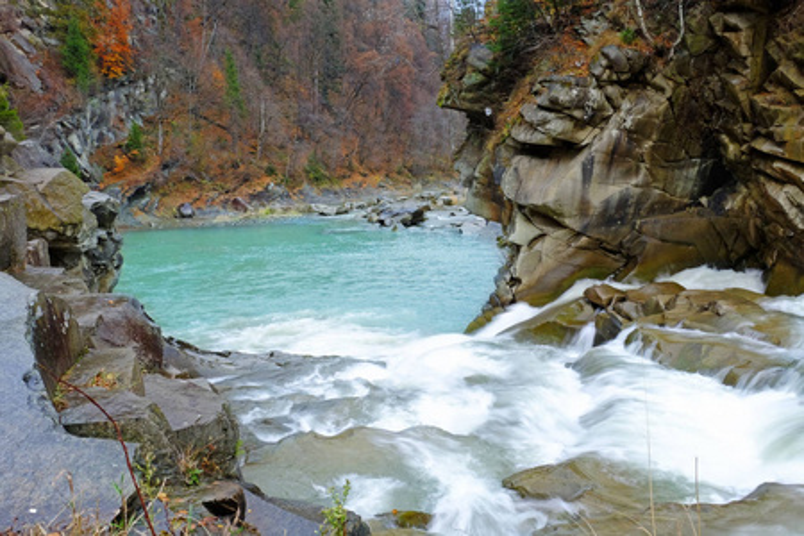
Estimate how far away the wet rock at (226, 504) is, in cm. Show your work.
Edge pixels: (200, 501), (246, 501)
True size: about 23.9 cm
Apparent size = 246 - 200 = 46 px
Focal length: about 520 px
Distance from the camera = focal length * true size / apparent size = 520 * 23.9 / 46 = 270.2 cm
